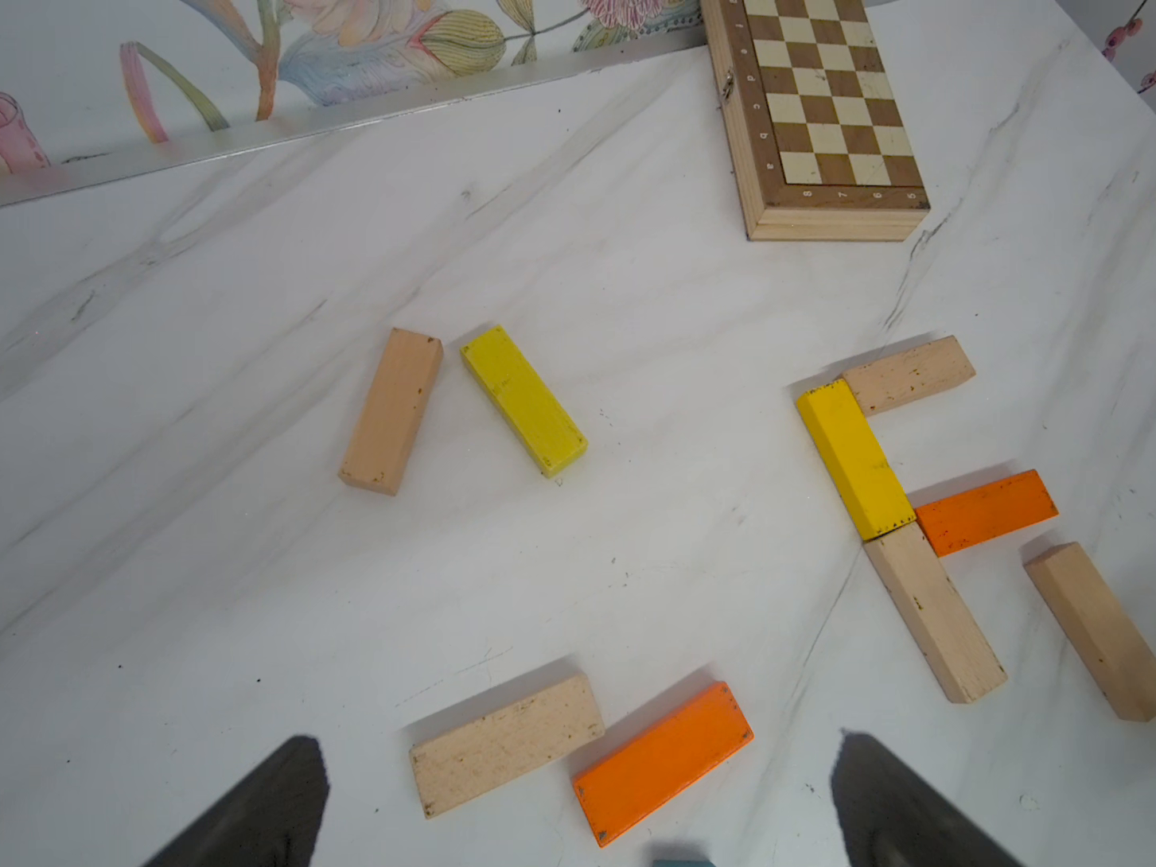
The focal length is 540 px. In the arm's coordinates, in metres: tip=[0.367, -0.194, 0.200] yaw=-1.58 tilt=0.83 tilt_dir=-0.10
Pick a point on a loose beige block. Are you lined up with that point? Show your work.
Loose beige block: pixel (508, 744)
Spot straight below the gripper: (547, 710)
Gap right in the picture ≈ -0.018 m
Gap up in the picture ≈ -0.014 m
Picture right, in the arm's axes = (cos(yaw), sin(yaw)) = (cos(-1.58), sin(-1.58)) = (-0.009, -1.000)
Picture up, in the arm's axes = (-sin(yaw), cos(yaw)) = (1.000, -0.009)
Move = gap right * picture right + gap up * picture up = -0.018 * (-0.009, -1.000) + (-0.014) * (1.000, -0.009) = (-0.014, 0.018) m
Target = tip + move = (0.367, -0.194) + (-0.014, 0.018) = (0.353, -0.176) m
Length of the move = sqrt((-0.014)^2 + 0.018^2) = 0.023 m
Lined up (within 0.02 m)? 0.023 >= 0.02, so no
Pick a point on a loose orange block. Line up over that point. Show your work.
Loose orange block: pixel (662, 760)
Spot straight below the gripper: (547, 710)
Gap right in the picture ≈ 0.055 m
Gap up in the picture ≈ -0.021 m
Picture right, in the arm's axes = (cos(yaw), sin(yaw)) = (cos(-1.58), sin(-1.58)) = (-0.009, -1.000)
Picture up, in the arm's axes = (-sin(yaw), cos(yaw)) = (1.000, -0.009)
Move = gap right * picture right + gap up * picture up = 0.055 * (-0.009, -1.000) + (-0.021) * (1.000, -0.009) = (-0.021, -0.055) m
Target = tip + move = (0.367, -0.194) + (-0.021, -0.055) = (0.346, -0.249) m
Length of the move = sqrt((-0.021)^2 + (-0.055)^2) = 0.059 m
Lined up to begin with (within 0.02 m)? 0.059 >= 0.02, so no
